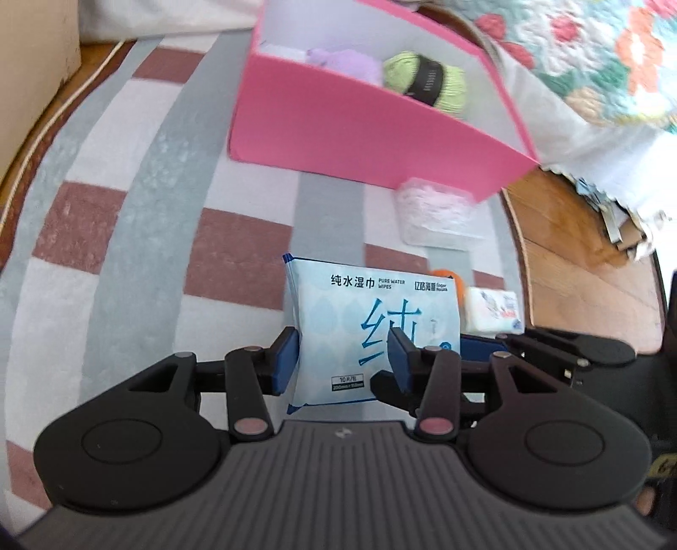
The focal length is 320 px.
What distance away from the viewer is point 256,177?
247 mm

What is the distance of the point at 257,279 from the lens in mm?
217

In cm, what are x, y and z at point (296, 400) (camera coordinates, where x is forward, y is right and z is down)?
(13.3, -2.0, 6.3)

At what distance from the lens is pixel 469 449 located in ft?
0.166

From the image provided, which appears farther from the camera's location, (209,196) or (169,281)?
(209,196)

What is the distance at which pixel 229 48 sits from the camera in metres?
0.296

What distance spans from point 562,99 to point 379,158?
1.108 ft

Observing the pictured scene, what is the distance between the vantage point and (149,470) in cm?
4.1

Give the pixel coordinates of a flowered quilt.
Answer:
[613,63]

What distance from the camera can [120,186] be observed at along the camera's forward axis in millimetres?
194

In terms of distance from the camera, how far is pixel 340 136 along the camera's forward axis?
229 mm

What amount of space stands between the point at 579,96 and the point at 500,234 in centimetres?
25.6

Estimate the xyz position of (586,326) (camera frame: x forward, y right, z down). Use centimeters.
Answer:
(41.3, 42.2, 11.3)

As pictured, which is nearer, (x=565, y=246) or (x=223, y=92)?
(x=223, y=92)

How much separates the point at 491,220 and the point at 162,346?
37.7 cm

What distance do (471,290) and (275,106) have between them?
22.5cm

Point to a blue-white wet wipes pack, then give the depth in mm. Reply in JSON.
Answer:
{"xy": [371, 313], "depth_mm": 158}

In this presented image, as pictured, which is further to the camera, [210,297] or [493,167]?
[493,167]

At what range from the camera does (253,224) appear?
23.1 centimetres

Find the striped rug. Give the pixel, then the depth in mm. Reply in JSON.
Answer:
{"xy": [127, 220], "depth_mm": 189}
